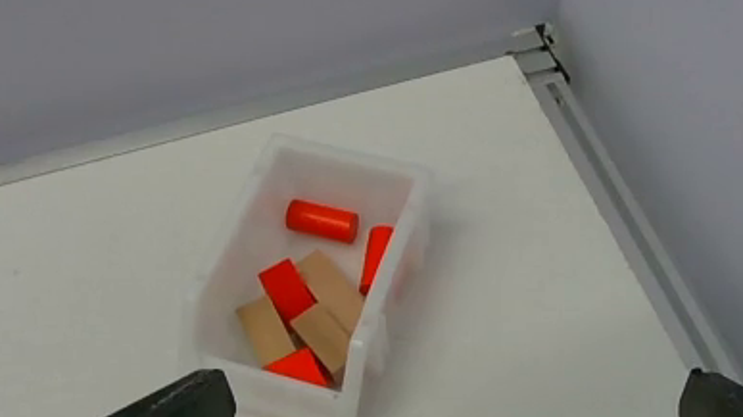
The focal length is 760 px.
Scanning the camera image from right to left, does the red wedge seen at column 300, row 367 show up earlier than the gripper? no
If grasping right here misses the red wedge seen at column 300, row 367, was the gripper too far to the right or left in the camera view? right
